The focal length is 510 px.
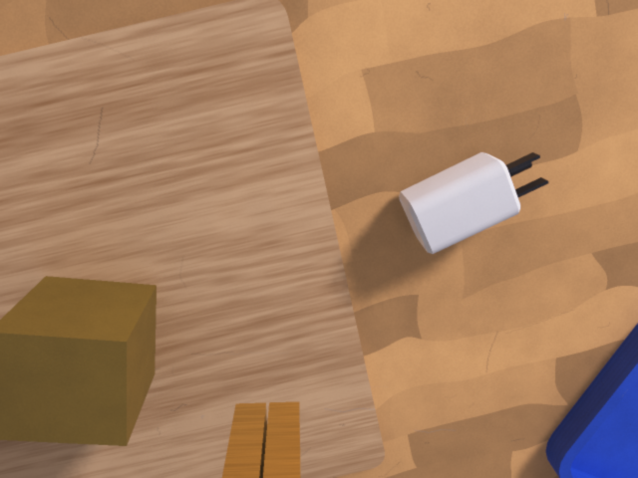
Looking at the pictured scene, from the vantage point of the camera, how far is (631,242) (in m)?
0.262

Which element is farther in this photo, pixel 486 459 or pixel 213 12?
pixel 486 459

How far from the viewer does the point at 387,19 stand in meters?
0.217

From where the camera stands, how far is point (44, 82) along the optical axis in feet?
0.707

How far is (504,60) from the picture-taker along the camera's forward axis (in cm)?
22.6

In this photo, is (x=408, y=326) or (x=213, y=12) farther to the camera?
(x=408, y=326)

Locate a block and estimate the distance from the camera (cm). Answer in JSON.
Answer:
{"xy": [77, 361], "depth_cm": 20.4}

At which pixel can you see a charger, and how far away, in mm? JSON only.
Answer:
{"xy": [466, 199], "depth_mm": 219}

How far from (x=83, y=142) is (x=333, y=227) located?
4.69 inches

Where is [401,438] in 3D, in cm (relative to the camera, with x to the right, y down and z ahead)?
(4.8, 11.6, 29.6)

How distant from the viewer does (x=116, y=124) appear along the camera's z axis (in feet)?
0.733

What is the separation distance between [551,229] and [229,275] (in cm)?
16.3

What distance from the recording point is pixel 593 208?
0.254 meters

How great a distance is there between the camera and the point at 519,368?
0.935 feet

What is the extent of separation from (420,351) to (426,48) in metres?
0.154

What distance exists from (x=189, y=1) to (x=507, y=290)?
0.672 ft

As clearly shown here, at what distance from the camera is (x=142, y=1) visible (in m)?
0.208

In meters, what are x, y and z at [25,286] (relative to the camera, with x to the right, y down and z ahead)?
(-0.142, 0.023, 0.247)

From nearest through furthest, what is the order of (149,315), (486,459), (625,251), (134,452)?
(149,315), (625,251), (134,452), (486,459)
